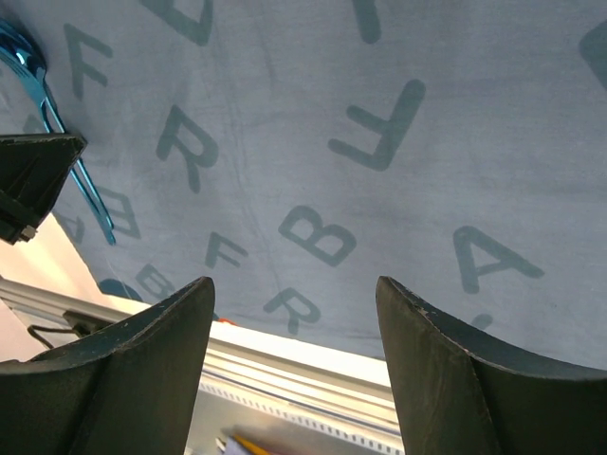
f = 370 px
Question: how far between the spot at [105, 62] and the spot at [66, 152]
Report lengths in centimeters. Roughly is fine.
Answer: Around 9 cm.

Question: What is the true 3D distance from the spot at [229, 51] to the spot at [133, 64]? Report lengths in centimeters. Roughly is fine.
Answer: Around 8 cm.

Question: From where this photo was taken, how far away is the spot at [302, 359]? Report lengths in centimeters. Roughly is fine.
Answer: Around 41 cm.

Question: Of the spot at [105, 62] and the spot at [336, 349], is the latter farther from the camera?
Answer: Yes.

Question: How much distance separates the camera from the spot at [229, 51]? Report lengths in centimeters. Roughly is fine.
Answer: Around 21 cm.

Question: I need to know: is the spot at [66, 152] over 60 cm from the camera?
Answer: No.

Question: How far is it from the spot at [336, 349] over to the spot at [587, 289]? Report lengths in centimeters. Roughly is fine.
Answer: Around 22 cm.

